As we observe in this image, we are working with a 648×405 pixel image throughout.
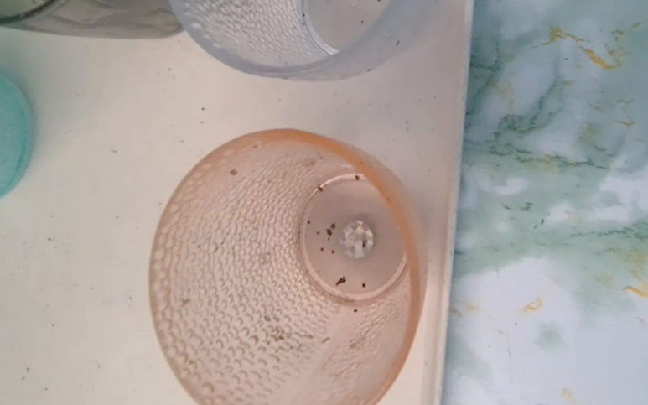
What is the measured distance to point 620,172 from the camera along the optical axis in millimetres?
195

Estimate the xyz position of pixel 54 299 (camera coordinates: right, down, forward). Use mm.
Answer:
(-113, 37, 266)

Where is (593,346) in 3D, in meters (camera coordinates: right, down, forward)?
(0.100, 0.049, 0.204)

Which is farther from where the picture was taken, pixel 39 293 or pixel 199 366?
pixel 39 293

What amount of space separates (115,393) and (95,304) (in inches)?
1.39

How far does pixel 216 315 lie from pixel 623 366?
14.3 cm

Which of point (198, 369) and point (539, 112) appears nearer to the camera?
point (198, 369)

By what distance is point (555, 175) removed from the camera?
0.663 feet

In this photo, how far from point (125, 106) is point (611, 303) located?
20.8 centimetres

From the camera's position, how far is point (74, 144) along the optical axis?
25.8cm

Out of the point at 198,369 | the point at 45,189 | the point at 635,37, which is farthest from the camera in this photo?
the point at 45,189

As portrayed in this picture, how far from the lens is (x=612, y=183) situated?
0.20 m

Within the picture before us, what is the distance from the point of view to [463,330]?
21.8cm

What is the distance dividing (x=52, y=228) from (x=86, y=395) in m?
0.07

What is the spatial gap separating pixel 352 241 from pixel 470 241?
0.149 feet

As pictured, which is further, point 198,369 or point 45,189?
point 45,189

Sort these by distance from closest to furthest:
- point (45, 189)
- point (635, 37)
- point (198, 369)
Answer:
point (198, 369) < point (635, 37) < point (45, 189)

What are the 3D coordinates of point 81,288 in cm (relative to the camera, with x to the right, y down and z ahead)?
(-10.0, 3.2, 26.2)

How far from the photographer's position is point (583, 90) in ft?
0.64

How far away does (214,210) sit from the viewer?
0.17m

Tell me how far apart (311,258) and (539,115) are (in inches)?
4.01

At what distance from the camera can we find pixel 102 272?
0.849ft

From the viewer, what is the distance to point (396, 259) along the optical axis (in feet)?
0.71
